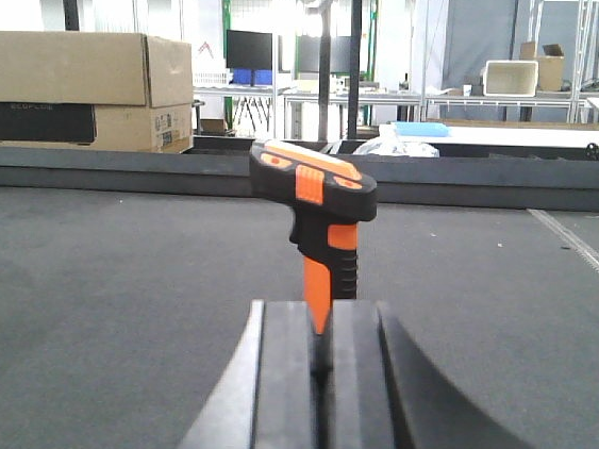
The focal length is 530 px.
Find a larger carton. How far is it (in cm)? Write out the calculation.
Location: (55, 67)
Opposite edges: (85, 103), (86, 33)
Apparent size = sqrt((86 - 85)^2 + (103 - 33)^2) = 70 px
Actual size: about 13.0 cm
Depth = focal length * actual size / apparent size = 530 * 13.0 / 70 = 98.4 cm
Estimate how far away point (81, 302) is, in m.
0.561
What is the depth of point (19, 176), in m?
1.035
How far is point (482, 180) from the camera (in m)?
0.942
